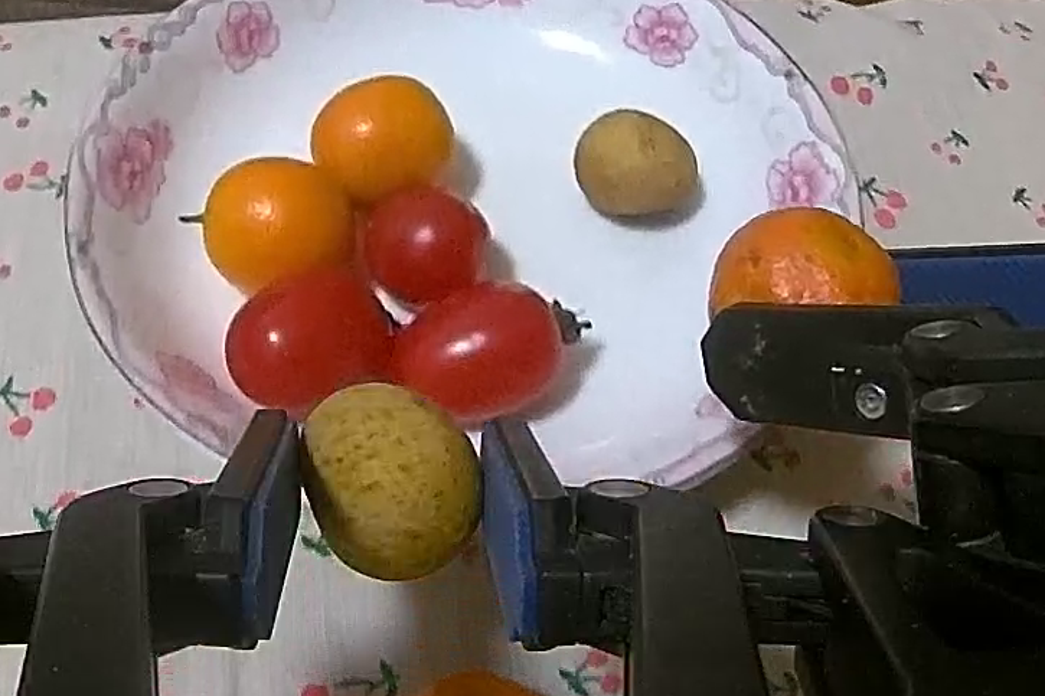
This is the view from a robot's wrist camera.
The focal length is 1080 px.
Were the wrist camera rolled upside down about its lens axis, would the mandarin orange at [800, 261] show up to the left or right of the yellowish longan at [392, 479]?
A. right B. left

B

Moving at the same steady speed straight from the camera, which could the gripper reach first, the yellowish longan at [392, 479] or the tan longan at [632, 160]?
A. the yellowish longan B. the tan longan

A

Measuring how far the tan longan at [632, 160] is from the mandarin orange at [800, 261], with the tape's end hooked on the mandarin orange at [800, 261], which way does the tape run across the photo: right or left?
A. left B. right

A

Pushing the yellowish longan at [392, 479] over toward the tan longan at [632, 160]: left or right, camera view?
A. right B. left

A

After mirroring the image left-to-right, which would appear higher, the tan longan at [632, 160] or the yellowish longan at [392, 479]?
A. the yellowish longan B. the tan longan

B

